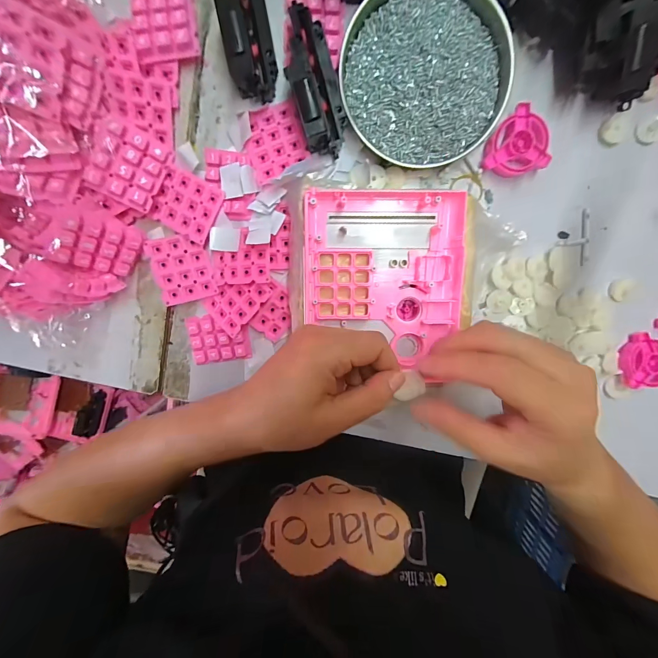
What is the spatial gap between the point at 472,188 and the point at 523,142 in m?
0.051

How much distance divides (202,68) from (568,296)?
398mm

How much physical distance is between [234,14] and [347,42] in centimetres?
8.7

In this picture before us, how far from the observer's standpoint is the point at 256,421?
193 millimetres

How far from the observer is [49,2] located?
0.203 m

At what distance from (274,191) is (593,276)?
0.314m

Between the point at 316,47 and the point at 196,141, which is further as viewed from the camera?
the point at 196,141

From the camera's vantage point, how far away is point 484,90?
25.2 cm

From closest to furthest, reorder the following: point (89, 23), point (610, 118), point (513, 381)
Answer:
point (513, 381)
point (89, 23)
point (610, 118)

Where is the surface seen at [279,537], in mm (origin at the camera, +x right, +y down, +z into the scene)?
(-32, 136, 197)

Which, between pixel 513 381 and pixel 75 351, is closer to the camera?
pixel 513 381

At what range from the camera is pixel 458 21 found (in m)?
0.246

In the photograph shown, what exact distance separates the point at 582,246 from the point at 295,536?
1.166 ft

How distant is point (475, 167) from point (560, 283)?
0.139m

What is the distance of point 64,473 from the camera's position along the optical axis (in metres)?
0.240

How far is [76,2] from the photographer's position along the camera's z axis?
0.216 metres

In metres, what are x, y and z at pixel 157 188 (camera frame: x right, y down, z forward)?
(-0.147, -0.120, 0.259)

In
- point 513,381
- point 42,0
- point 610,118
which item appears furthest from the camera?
point 610,118

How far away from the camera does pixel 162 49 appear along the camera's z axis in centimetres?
24.1

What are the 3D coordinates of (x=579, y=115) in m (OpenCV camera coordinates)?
(0.223, -0.189, 0.268)

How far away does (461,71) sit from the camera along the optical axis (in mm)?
251

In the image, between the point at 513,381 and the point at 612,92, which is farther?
the point at 612,92

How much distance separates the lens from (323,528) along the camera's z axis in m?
0.210
